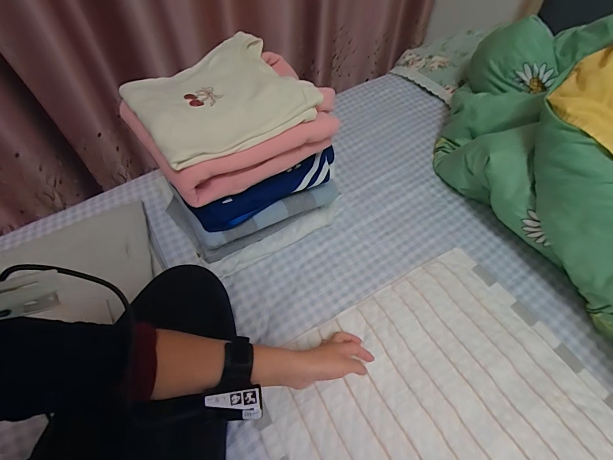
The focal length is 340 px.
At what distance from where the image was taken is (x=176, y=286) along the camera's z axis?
51.4cm

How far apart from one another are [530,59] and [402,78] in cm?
37.8

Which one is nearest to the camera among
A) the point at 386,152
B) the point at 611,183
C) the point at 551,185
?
the point at 611,183

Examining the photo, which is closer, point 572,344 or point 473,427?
point 473,427

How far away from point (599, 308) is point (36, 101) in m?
1.302

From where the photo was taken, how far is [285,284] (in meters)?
0.629

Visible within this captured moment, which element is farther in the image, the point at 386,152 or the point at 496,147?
the point at 386,152

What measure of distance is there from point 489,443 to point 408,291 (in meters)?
0.247

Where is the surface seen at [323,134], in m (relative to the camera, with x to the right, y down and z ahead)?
(0.025, -0.141, 0.506)

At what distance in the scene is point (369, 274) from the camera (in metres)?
0.649

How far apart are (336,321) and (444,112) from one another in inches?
25.68

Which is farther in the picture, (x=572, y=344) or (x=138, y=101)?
(x=572, y=344)

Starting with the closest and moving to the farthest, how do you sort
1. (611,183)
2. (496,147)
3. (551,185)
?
(611,183) → (551,185) → (496,147)

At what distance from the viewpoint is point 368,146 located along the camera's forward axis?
834 millimetres

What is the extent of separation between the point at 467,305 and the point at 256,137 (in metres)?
0.464

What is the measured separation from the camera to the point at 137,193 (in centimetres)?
73.0

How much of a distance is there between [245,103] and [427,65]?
701 mm

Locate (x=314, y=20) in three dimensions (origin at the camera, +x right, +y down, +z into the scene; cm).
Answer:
(3.0, -77.6, 126.8)

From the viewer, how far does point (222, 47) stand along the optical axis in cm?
58.1

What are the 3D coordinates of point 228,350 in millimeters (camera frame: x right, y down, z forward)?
(-99, 154, 435)

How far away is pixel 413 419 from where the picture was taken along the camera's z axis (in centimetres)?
50.6

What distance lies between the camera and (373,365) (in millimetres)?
547

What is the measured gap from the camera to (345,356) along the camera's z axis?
48.4cm
